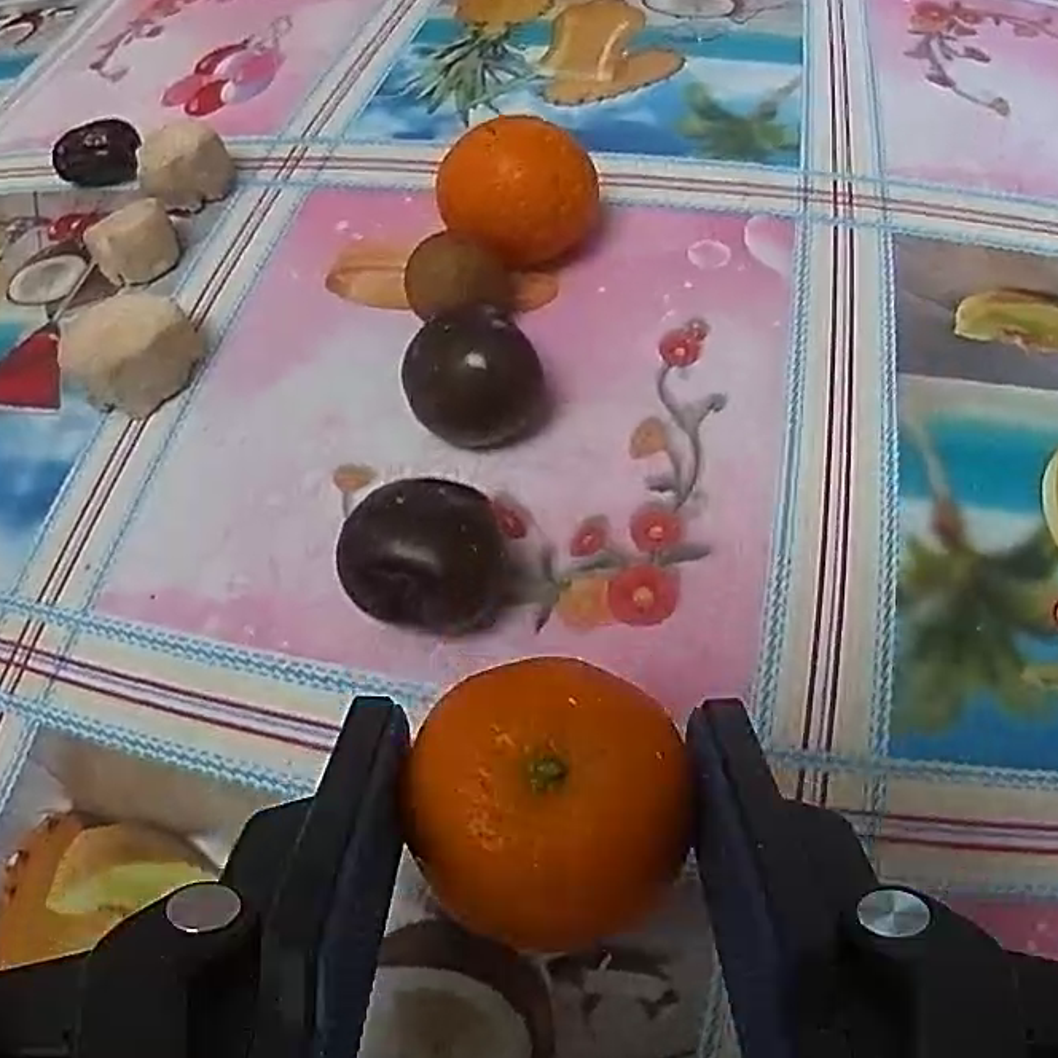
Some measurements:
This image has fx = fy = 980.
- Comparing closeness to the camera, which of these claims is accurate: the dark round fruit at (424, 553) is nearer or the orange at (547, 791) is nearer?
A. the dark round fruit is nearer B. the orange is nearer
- B
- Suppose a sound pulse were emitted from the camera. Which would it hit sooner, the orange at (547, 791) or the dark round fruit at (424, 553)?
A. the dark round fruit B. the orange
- B
